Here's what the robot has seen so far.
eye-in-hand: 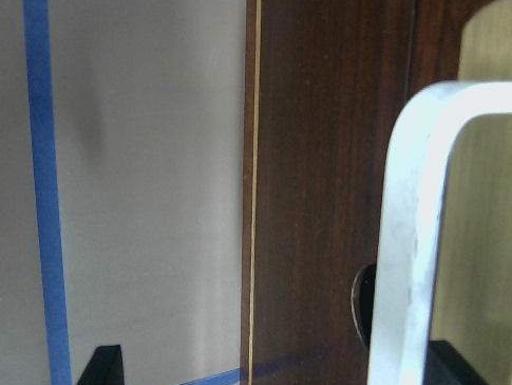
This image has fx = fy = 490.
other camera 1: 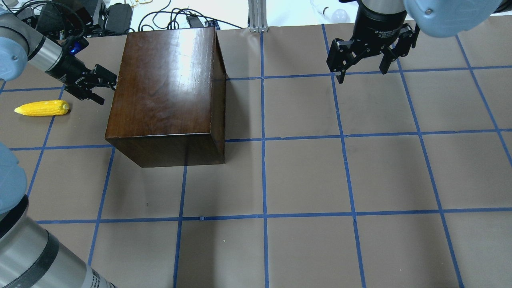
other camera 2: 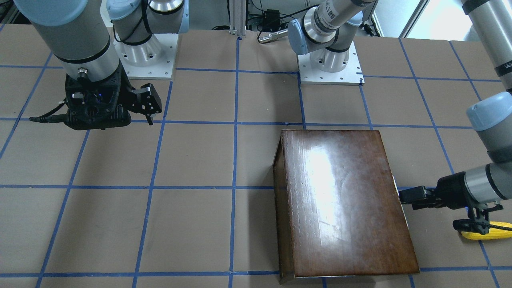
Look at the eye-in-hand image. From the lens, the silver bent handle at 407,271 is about 12.1 cm away.
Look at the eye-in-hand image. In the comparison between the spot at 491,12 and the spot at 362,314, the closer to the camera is the spot at 491,12.
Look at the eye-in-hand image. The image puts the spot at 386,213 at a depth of 12.3 cm.
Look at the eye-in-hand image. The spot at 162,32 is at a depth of 23.2 cm.
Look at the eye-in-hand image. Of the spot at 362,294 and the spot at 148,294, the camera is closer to the spot at 362,294.
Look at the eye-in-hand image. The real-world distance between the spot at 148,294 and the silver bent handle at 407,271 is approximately 17.2 cm.
